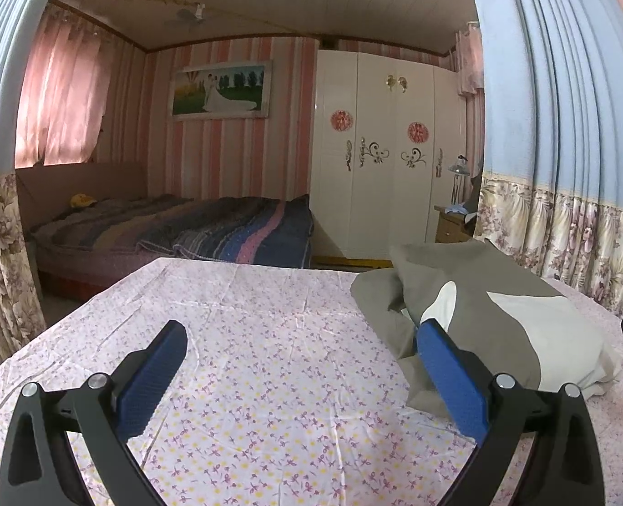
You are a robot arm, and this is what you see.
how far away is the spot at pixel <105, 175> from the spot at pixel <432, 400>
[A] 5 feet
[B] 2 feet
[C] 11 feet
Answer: C
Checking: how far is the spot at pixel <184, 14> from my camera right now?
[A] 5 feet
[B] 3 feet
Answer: A
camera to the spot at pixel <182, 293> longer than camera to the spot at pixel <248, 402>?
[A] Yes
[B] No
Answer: A
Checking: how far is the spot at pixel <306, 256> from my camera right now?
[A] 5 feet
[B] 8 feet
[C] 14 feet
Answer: A
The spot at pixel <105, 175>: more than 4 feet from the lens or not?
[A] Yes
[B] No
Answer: A
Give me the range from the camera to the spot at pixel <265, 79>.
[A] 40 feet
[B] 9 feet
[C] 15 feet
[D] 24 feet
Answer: B
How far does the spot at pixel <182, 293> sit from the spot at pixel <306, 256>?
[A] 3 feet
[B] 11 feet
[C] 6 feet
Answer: A
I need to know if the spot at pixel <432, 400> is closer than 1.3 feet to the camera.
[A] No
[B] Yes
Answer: B
